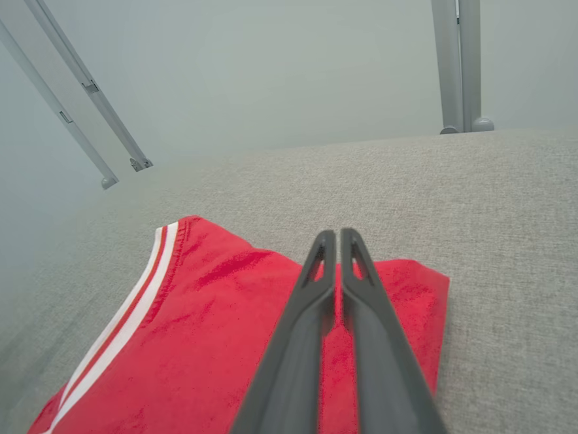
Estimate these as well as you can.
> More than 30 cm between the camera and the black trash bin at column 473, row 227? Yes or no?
This image doesn't seem to have a black trash bin in it.
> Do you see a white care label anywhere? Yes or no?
No
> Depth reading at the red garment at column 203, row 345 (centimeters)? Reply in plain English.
Somewhere near 18.0 cm.
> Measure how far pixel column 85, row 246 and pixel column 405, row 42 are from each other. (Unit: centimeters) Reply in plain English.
Straight line: 58.0 cm.
